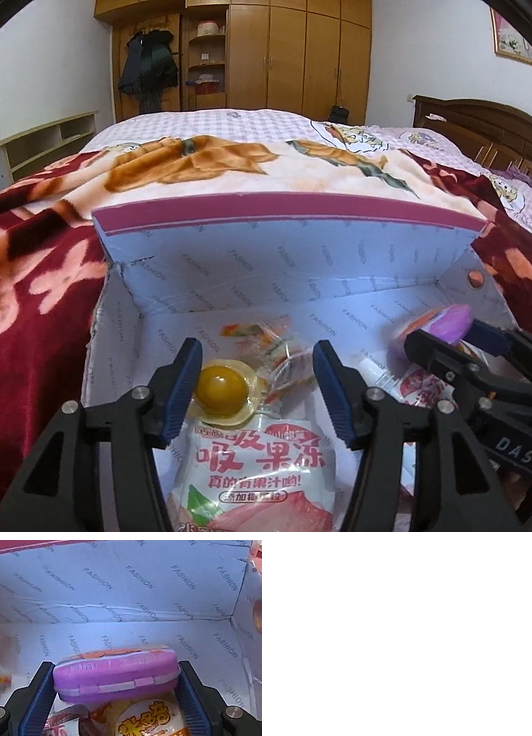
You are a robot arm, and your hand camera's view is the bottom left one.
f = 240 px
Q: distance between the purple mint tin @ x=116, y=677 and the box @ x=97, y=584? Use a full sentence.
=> As the crow flies, the purple mint tin @ x=116, y=677 to the box @ x=97, y=584 is 2.9 inches.
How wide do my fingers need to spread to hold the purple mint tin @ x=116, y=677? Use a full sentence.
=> The purple mint tin @ x=116, y=677 is approximately 0.8 inches in width.
